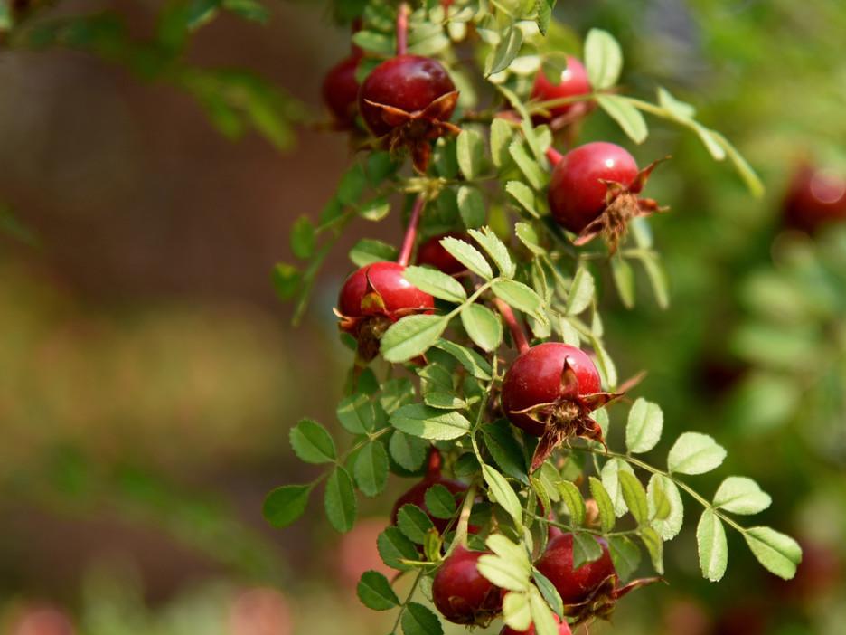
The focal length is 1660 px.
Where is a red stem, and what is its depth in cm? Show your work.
Pixel: (411, 230)
Opposite edges: (401, 264), (422, 194)
Size in pixels = sqrt((422 - 401)^2 + (264 - 194)^2) = 73 px
Actual size ≈ 1.2 cm
Depth = focal length * actual size / size in pixels = 1660 * 1.2 / 73 = 27.3 cm
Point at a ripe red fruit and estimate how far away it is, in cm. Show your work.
Pixel: (553, 395)
Opposite edges: (547, 343), (559, 443)
Size in pixels = sqrt((559 - 547)^2 + (443 - 343)^2) = 101 px
Actual size ≈ 1.4 cm
Depth = focal length * actual size / size in pixels = 1660 * 1.4 / 101 = 23.0 cm
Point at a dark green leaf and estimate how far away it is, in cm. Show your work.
Pixel: (429, 422)
Opposite edges: (390, 417), (467, 428)
Size in pixels = sqrt((467 - 390)^2 + (428 - 417)^2) = 78 px
Actual size ≈ 1.1 cm
Depth = focal length * actual size / size in pixels = 1660 * 1.1 / 78 = 23.4 cm
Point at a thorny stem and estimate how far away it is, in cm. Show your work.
Pixel: (465, 517)
Opposite edges: (452, 550), (474, 482)
Size in pixels = sqrt((474 - 452)^2 + (550 - 482)^2) = 71 px
Actual size ≈ 1.0 cm
Depth = focal length * actual size / size in pixels = 1660 * 1.0 / 71 = 23.4 cm
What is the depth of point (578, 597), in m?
0.249
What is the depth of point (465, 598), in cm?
23.9
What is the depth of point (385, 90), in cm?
26.0
